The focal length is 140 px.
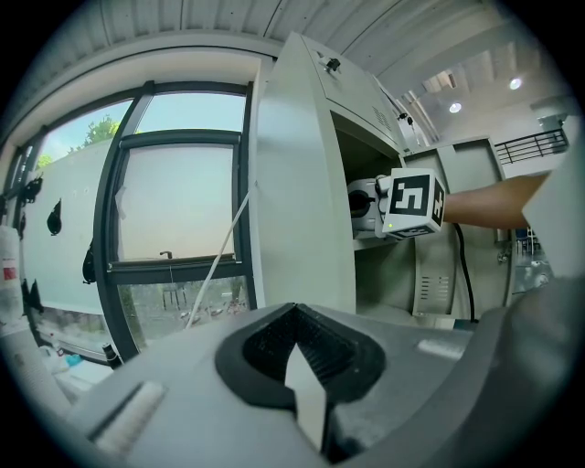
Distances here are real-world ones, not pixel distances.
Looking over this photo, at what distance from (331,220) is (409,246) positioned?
0.962 feet

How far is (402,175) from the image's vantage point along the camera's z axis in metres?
0.146

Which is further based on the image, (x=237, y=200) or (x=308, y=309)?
(x=237, y=200)

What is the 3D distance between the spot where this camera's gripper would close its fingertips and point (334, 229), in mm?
80

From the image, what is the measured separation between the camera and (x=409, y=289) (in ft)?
0.931

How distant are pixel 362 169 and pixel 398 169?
0.290m

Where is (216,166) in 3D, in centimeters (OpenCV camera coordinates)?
(-48.8, -43.5, 75.2)

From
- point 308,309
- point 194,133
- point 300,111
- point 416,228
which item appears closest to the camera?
point 308,309

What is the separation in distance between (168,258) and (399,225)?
950 millimetres

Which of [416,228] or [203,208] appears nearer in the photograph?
[416,228]

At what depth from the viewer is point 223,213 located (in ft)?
2.488

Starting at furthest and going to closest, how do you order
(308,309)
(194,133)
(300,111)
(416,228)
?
(194,133) → (300,111) → (416,228) → (308,309)

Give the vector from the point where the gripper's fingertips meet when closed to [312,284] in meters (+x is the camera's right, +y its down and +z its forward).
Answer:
(0.019, 0.019, 0.083)

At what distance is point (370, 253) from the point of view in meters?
0.403

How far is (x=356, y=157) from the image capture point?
13.29 inches

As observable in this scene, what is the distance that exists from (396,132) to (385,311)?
510 millimetres

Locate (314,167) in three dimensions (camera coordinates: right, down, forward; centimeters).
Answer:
(2.8, -9.0, 17.1)

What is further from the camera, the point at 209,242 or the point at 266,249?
the point at 209,242

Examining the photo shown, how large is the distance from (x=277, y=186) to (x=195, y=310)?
1.629ft

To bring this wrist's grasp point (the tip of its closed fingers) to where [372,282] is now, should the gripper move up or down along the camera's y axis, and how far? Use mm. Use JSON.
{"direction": "down", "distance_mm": 99}

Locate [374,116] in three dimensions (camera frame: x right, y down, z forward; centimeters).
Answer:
(19.2, -28.3, 23.8)

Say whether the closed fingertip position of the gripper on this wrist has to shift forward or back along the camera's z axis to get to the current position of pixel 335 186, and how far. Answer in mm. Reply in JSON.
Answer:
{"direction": "forward", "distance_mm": 43}

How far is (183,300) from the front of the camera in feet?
2.031

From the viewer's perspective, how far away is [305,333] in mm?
88

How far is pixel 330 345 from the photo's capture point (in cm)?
6.3

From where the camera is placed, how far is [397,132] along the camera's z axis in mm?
289

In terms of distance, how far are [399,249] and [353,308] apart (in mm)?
273
